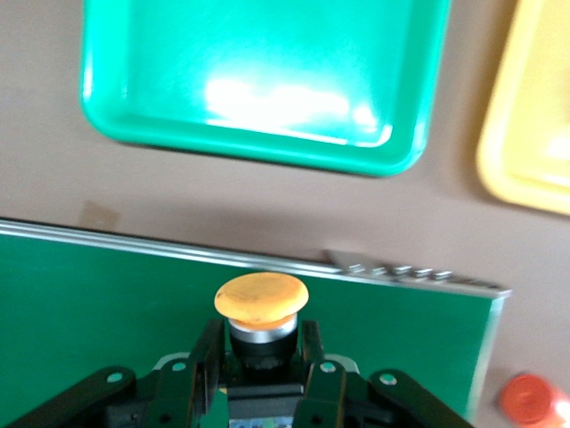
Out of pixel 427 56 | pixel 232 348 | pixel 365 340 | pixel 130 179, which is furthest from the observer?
pixel 130 179

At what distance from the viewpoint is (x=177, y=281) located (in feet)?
0.714

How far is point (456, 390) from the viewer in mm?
239

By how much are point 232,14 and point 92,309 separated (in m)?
0.233

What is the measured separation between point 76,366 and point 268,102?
9.01 inches

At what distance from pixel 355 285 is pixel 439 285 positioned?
0.057 meters

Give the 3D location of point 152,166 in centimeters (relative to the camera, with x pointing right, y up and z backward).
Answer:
(-10.8, 4.0, -27.6)

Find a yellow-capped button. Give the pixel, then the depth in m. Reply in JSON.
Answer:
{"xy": [262, 299], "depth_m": 0.139}

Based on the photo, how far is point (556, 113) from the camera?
279 millimetres

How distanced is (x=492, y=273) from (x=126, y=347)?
29.8 cm

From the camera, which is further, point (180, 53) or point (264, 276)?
point (180, 53)

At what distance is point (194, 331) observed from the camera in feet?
0.731

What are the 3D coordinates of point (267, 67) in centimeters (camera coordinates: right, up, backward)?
(-1.5, 11.6, -26.8)

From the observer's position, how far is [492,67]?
0.898 feet

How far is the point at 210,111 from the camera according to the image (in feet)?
0.889

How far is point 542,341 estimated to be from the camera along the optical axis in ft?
1.026

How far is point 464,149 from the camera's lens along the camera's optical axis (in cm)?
28.3

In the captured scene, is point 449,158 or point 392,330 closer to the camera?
point 392,330
